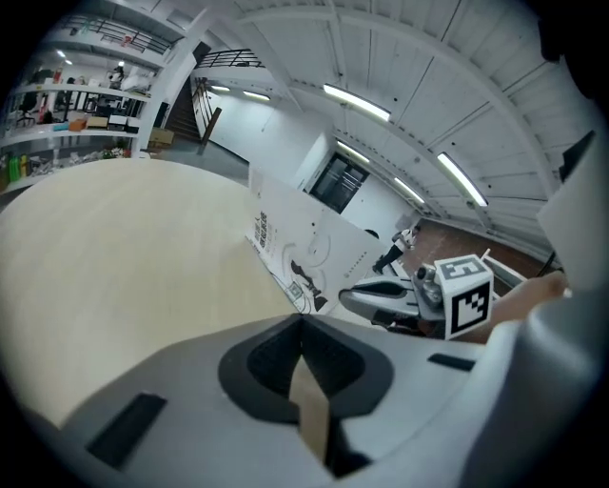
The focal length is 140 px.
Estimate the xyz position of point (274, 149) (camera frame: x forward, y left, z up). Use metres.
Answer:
(4.179, 0.912, 3.117)

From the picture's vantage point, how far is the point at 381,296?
0.163 m

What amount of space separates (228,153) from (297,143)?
2547mm

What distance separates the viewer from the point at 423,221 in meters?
4.843

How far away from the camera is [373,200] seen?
5.194 metres

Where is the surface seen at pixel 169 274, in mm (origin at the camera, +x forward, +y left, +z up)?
(161, 191, -44)

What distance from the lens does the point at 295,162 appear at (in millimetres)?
4132

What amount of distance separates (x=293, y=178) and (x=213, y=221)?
14.712 ft

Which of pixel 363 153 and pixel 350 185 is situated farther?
pixel 350 185

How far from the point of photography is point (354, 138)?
12.894 feet

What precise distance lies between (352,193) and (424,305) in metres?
6.009

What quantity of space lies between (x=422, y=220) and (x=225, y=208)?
6.839 m

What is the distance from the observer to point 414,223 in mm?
4939

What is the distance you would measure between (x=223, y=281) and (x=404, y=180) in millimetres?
5475

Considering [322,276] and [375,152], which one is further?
[375,152]

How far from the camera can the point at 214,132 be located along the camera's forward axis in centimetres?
453.9

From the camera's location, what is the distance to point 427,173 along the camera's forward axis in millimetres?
2785

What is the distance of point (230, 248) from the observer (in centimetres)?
27.7

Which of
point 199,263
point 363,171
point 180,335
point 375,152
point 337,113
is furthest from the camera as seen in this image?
point 363,171

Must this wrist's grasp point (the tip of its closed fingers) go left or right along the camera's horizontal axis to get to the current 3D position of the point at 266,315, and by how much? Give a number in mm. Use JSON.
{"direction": "left", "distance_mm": 63}

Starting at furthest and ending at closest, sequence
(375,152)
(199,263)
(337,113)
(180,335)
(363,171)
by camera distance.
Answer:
(363,171), (375,152), (337,113), (199,263), (180,335)

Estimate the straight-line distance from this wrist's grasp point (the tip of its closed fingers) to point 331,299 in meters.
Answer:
0.105

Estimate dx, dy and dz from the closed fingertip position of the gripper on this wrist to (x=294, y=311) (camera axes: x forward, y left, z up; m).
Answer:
(0.131, 0.022, -0.067)

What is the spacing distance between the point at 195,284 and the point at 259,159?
17.561ft

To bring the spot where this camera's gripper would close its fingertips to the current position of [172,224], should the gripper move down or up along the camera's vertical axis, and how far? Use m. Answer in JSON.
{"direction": "up", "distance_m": 0.092}

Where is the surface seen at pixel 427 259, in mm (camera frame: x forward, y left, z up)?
(3651, -3949, -505)

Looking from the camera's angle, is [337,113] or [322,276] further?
[337,113]
